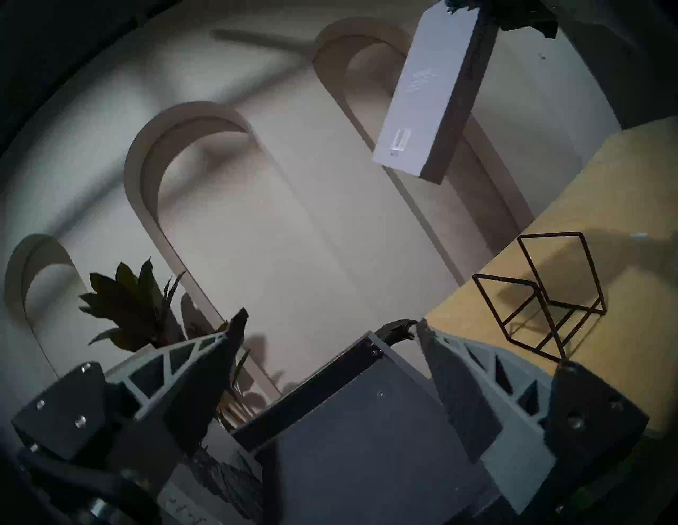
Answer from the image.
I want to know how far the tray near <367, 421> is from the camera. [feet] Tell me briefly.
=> The tray near <367, 421> sits 1.1 ft from the camera.
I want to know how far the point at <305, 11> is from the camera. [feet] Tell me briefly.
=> The point at <305, 11> sits 4.6 ft from the camera.
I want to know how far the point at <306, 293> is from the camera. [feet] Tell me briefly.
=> The point at <306, 293> sits 5.2 ft from the camera.
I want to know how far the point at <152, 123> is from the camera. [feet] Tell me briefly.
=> The point at <152, 123> sits 4.3 ft from the camera.
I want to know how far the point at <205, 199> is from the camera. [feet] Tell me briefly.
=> The point at <205, 199> sits 4.9 ft from the camera.
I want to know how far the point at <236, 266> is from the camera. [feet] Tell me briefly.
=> The point at <236, 266> sits 5.0 ft from the camera.
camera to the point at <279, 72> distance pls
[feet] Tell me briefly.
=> The point at <279, 72> sits 4.6 ft from the camera.
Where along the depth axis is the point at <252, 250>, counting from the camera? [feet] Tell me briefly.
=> The distance between the lens and the point at <252, 250> is 5.1 ft.
